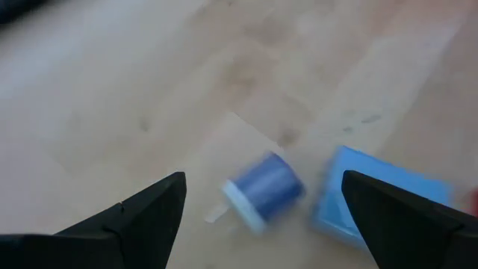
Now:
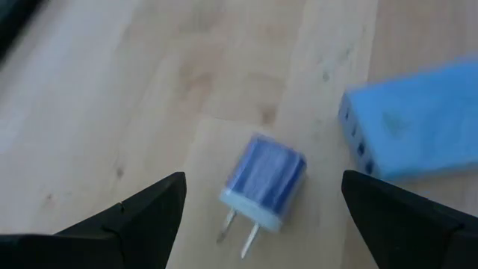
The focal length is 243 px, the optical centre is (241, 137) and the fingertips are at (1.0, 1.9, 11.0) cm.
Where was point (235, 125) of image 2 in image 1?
[256, 134]
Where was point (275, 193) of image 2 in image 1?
[267, 206]
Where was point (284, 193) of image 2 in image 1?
[274, 209]
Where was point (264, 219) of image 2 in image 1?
[253, 220]
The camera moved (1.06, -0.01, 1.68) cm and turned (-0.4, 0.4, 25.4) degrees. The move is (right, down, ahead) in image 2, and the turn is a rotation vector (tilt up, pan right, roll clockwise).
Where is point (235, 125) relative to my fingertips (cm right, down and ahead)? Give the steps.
In image 1: (256, 134)
Lens distortion: small
Corrected for the turn = (256, 134) rotated by (0.4, -0.4, -25.4) degrees = (251, 127)
Disparity in x = 251 - 235 = 16 px
Pixels from centre = 251 - 241 = 10 px
Depth = (focal length × move right - pixels from centre × move ahead) / disparity = (243 × 1.06 - 10 × 1.68) / 16 = (257.58 - 16.8) / 16 = 240.78 / 16 = 15.0 cm
Right of the camera = (x - centre x) × depth / focal length = (235 - 241) × 15.0 / 243 = -0.4 cm
Down from the camera = (y - centre y) × depth / focal length = (125 - 137) × 15.0 / 243 = -0.7 cm
From the fingertips = (right, down, depth) - fingertips = (-0.4, -0.7, 15.0) - (1.0, 1.9, 11.0) = (-1.4, -2.6, 4.0) cm
Between the fingers? no
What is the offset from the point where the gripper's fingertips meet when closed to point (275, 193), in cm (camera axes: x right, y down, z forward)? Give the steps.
In image 1: (267, 206)
Lens distortion: small
Corrected for the turn = (267, 206) rotated by (0.4, -0.4, -25.4) degrees = (292, 187)
Disparity in x = 292 - 275 = 17 px
Pixels from centre = 292 - 241 = 51 px
Depth = (focal length × move right - pixels from centre × move ahead) / disparity = (243 × 1.06 - 51 × 1.68) / 17 = (257.58 - 85.68) / 17 = 171.9 / 17 = 10.1 cm
Right of the camera = (x - centre x) × depth / focal length = (275 - 241) × 10.1 / 243 = 1.4 cm
Down from the camera = (y - centre y) × depth / focal length = (193 - 137) × 10.1 / 243 = 2.3 cm
From the fingertips = (right, down, depth) - fingertips = (1.4, 2.3, 10.1) - (1.0, 1.9, 11.0) = (0.4, 0.4, -0.9) cm
Between the fingers? yes
